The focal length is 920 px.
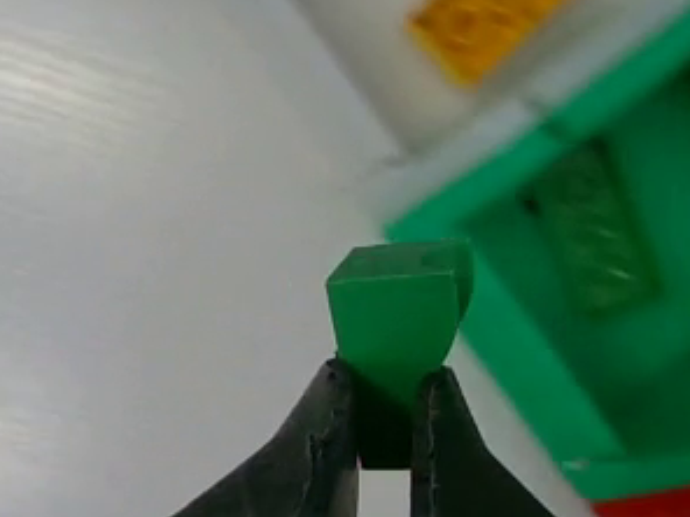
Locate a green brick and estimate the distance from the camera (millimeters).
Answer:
(399, 310), 134 millimeters

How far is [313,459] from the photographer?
0.101 metres

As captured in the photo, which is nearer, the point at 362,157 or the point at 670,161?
the point at 362,157

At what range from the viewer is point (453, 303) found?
13.2 centimetres

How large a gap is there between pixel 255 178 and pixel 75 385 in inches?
3.86

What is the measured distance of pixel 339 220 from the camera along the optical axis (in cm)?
33.5

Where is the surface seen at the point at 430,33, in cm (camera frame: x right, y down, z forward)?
(2.9, -7.7, 31.2)

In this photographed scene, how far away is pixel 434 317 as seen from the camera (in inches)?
5.25

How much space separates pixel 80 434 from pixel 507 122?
7.50 inches

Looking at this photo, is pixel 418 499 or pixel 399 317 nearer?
pixel 418 499

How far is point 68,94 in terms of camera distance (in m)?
0.330

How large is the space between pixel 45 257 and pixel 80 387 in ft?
0.158

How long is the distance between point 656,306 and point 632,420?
0.046m

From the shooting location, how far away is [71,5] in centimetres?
32.8

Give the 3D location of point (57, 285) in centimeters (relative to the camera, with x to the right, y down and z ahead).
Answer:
(-10.1, 1.0, 33.4)

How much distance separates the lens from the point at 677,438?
0.287 metres

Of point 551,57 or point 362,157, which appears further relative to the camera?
point 551,57

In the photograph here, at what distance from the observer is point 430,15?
31.2cm
